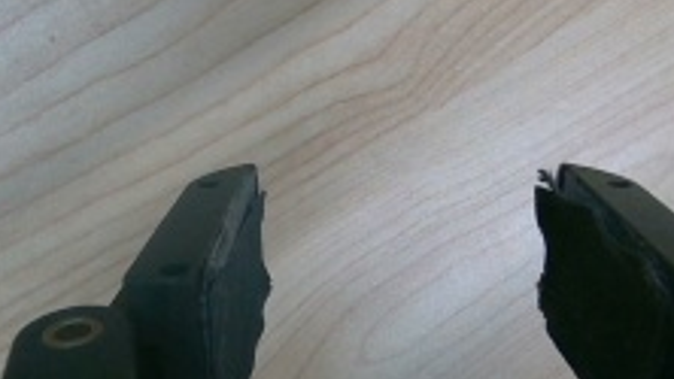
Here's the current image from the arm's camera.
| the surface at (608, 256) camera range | 90 millimetres |
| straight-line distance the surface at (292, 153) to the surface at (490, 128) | 52 millimetres |
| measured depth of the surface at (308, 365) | 165 millimetres |
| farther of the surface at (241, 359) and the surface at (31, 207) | the surface at (31, 207) |
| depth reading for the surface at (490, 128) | 174 millimetres |
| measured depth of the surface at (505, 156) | 175 millimetres |
